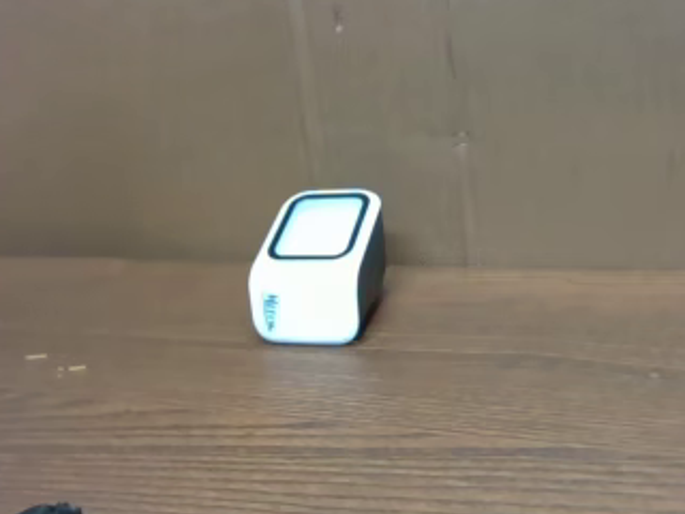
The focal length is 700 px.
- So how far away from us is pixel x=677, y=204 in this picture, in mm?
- Approx. 555 millimeters.
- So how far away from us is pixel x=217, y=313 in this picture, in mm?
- Approx. 633 millimeters.
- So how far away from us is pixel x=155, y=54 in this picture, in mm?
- Approx. 710 millimeters.
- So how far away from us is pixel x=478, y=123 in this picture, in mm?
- Approx. 599 millimeters.
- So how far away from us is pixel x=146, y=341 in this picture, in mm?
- Approx. 601 millimeters.
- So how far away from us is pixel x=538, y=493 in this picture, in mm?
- Approx. 357 millimeters.
